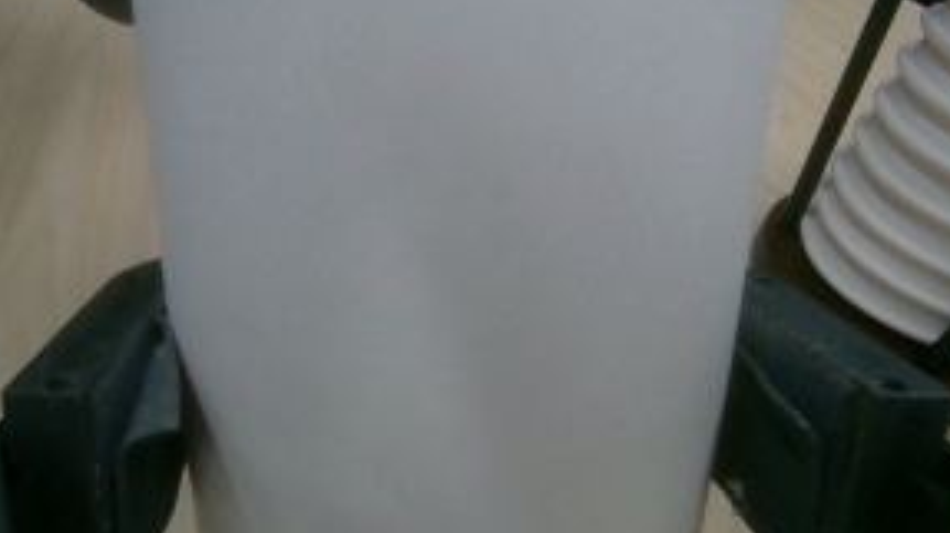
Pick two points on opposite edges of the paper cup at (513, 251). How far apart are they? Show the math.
Actual span ≈ 5.6 cm
Endpoints: (163, 251), (746, 251)
Span in the image = 746 - 163 = 583 px
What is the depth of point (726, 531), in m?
0.177
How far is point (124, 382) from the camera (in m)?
0.067
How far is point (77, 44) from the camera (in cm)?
33.0
